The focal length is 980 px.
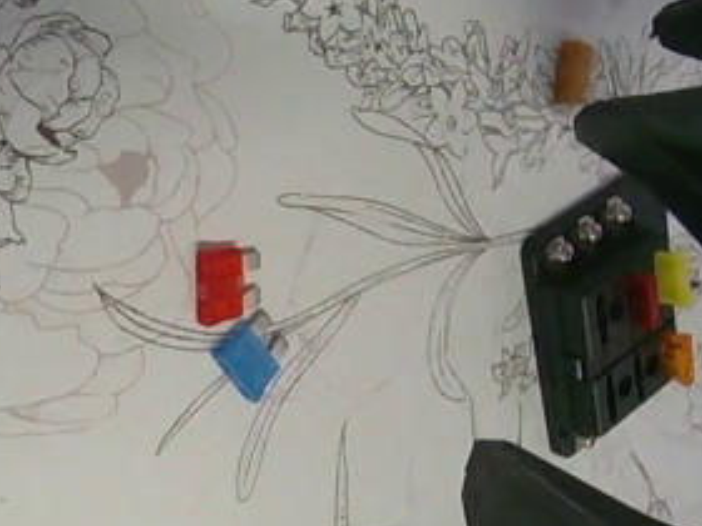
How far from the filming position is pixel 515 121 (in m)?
0.313

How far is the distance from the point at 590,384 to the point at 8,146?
0.207m

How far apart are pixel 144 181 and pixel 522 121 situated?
134 millimetres

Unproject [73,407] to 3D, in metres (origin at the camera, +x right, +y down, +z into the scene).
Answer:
(-0.066, 0.034, 0.227)

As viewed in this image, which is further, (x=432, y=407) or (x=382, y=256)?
(x=432, y=407)

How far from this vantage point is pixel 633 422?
15.41 inches

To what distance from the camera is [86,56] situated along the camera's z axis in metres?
0.215

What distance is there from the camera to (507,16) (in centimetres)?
30.2

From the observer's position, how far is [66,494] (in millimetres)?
230

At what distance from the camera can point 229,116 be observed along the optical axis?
243 mm

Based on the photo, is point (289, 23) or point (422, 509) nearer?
point (289, 23)

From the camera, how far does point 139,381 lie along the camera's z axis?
0.239 meters

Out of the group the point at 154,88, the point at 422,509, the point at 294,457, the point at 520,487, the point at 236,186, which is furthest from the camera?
the point at 422,509

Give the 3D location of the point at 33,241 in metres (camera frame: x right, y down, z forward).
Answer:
(-0.071, -0.005, 0.214)

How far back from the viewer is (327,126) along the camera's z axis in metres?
0.265

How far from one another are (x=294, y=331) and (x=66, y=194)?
0.079 metres

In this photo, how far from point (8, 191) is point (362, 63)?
0.105m

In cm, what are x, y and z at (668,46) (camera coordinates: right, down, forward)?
(9.7, -6.7, 32.8)

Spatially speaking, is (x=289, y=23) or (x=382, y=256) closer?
(x=289, y=23)

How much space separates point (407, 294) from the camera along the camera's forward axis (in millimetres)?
296

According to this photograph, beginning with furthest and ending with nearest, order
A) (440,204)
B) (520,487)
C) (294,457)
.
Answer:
(440,204) > (294,457) > (520,487)

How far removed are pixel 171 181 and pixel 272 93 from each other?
3.6cm
